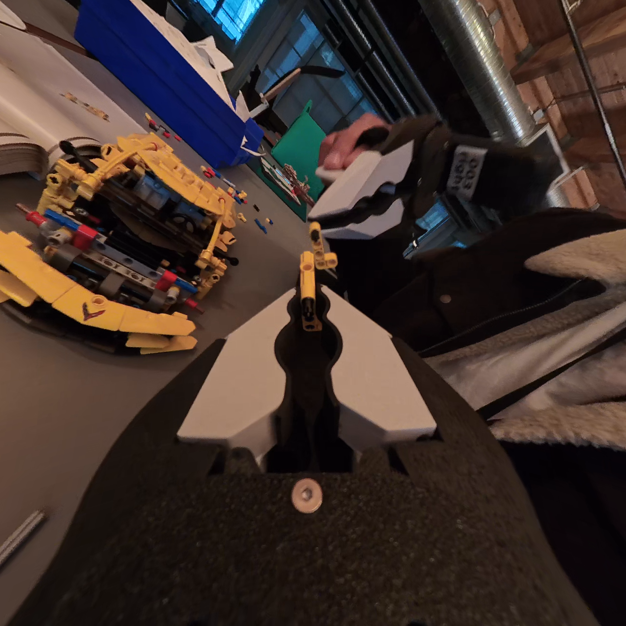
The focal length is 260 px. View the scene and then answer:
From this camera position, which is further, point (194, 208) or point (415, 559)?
point (194, 208)

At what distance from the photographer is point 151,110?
0.463 meters

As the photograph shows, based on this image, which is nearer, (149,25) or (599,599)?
(599,599)

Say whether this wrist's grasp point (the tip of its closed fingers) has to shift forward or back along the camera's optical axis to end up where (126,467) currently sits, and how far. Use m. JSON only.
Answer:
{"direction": "back", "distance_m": 0.095}

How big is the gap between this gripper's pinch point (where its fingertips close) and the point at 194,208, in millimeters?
164

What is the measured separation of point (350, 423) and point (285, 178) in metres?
1.245

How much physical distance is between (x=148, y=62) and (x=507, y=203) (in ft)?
1.881

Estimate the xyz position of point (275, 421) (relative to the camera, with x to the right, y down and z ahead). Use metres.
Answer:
(-0.010, 0.029, 0.069)

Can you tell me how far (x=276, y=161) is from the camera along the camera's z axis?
137.6cm

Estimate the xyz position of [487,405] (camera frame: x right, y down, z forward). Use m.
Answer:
(0.186, 0.098, 0.280)

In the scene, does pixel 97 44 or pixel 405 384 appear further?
pixel 97 44

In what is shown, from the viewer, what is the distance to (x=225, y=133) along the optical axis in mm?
478

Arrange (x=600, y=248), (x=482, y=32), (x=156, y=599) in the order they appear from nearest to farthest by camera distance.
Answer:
(x=156, y=599), (x=600, y=248), (x=482, y=32)

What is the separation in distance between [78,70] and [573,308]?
658 mm

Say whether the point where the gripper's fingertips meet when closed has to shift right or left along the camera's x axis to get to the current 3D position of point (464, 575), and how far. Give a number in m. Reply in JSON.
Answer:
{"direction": "right", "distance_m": 0.024}

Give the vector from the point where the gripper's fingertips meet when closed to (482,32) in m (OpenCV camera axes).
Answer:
(1.675, -2.769, 2.450)

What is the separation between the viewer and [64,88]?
0.298 m

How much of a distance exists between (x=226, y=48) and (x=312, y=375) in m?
6.872

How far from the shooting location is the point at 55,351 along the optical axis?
0.134m

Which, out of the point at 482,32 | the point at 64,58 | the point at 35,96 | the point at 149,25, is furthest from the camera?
the point at 482,32

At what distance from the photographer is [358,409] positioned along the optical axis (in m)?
0.070

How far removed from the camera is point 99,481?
0.056m

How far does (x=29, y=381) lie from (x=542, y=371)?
0.389 meters

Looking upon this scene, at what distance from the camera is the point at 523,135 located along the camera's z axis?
3.034 m

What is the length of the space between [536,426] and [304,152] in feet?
4.842

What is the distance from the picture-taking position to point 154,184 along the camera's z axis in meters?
0.226

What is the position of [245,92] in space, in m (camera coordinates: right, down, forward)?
(-0.705, -2.314, 2.751)
